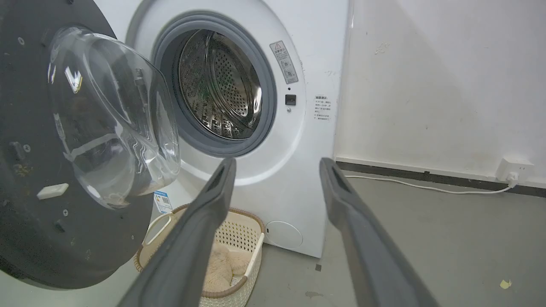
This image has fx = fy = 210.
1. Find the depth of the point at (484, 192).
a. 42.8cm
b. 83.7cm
b. 83.7cm
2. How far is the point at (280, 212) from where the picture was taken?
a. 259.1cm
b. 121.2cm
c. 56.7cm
c. 56.7cm
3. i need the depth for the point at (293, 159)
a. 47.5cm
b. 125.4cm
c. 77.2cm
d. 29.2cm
a. 47.5cm
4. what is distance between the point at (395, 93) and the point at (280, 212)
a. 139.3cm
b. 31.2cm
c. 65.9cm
c. 65.9cm
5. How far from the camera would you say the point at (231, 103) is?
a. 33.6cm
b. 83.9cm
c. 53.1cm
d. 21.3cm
b. 83.9cm
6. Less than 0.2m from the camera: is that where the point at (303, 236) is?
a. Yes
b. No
b. No
